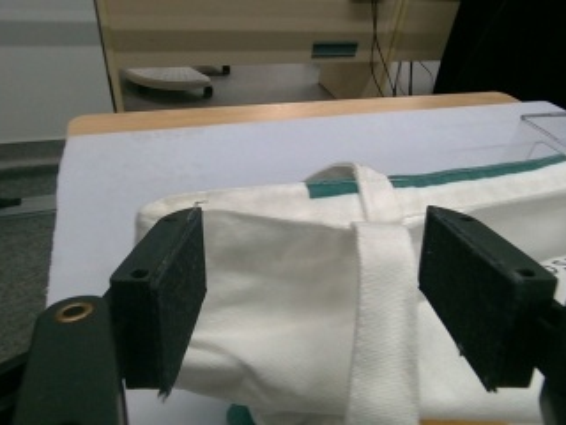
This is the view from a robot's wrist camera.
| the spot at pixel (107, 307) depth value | 0.067 m |
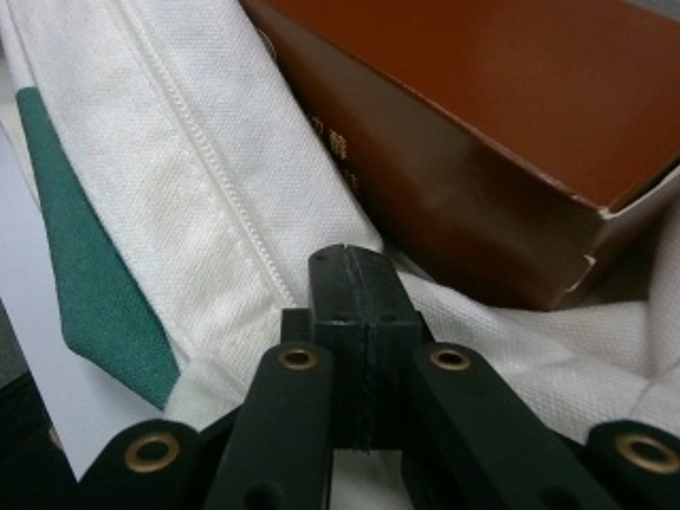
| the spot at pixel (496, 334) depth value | 0.090 m |
